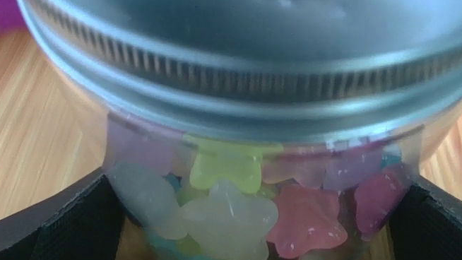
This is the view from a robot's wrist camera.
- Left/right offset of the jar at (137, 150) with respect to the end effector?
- Estimate: 1.9 cm left.
